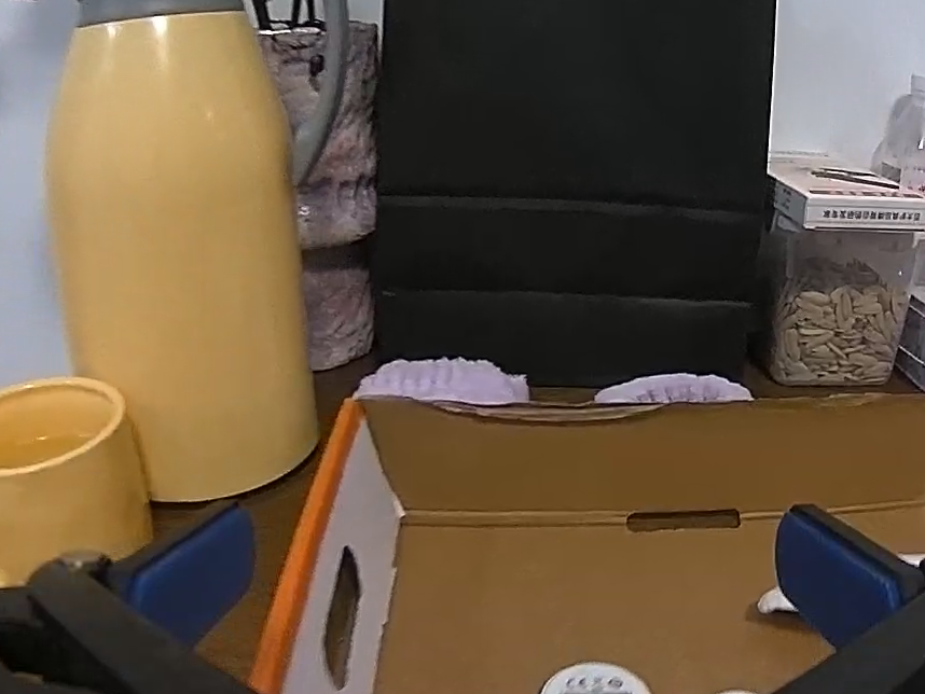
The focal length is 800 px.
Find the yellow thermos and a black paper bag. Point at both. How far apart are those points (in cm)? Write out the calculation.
Yellow thermos: pixel (183, 212), depth ~ 35.2 cm
Black paper bag: pixel (577, 137), depth ~ 50.0 cm
Difference in the image plane ~ 20.6 cm
Depth difference = 50.0 - 35.2 = 14.8 cm
Total distance = sqrt(difference in the image plane**2 + depth difference**2) = sqrt(20.6**2 + 14.8**2) = 25.4 cm
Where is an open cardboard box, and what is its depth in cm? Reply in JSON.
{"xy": [668, 471], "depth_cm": 38.4}
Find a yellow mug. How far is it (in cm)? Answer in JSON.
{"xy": [38, 482], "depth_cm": 28.5}
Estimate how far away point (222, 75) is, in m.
0.356
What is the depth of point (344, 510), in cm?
30.6
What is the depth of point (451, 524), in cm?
38.5
